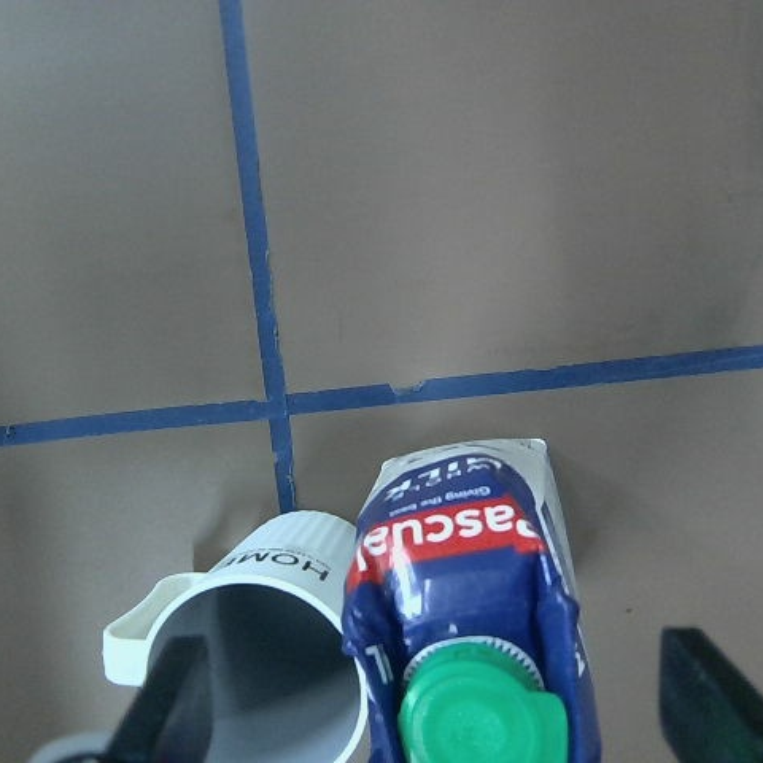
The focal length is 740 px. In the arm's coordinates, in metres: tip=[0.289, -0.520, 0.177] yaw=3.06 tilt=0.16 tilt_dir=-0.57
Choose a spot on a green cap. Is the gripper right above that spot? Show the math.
Green cap: pixel (472, 708)
Where the gripper would land: (429, 647)
Error right in the picture ≈ 0.009 m
Error up in the picture ≈ -0.009 m
Picture right, in the arm's axes = (cos(yaw), sin(yaw)) = (cos(3.06), sin(3.06)) = (-0.997, 0.082)
Picture up, in the arm's axes = (-sin(yaw), cos(yaw)) = (-0.082, -0.997)
Move = error right * picture right + error up * picture up = 0.009 * (-0.997, 0.082) + (-0.009) * (-0.082, -0.997) = (-0.008, 0.010) m
Target = tip + move = (0.289, -0.520) + (-0.008, 0.010) = (0.281, -0.510) m
Length of the move = sqrt((-0.008)^2 + 0.010^2) = 0.013 m
Lined up (within 0.02 m)? 0.013 < 0.02, so yes
